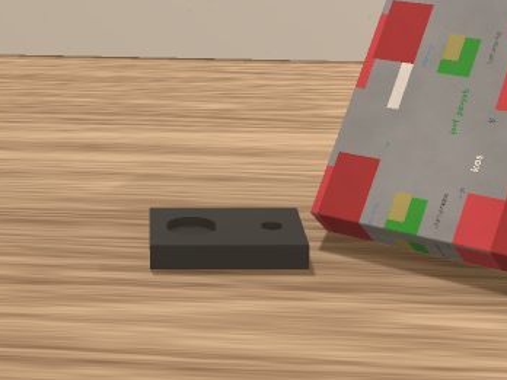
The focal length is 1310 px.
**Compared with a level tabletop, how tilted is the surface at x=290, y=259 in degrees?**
around 90°

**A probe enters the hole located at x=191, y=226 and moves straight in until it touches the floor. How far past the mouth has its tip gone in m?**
around 0.005 metres

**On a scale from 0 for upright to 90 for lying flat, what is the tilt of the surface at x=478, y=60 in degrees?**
around 39°

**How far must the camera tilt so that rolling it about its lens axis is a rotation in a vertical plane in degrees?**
around 19°

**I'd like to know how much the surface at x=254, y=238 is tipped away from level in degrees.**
around 1°

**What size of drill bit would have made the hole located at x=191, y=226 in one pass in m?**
around 0.027 metres

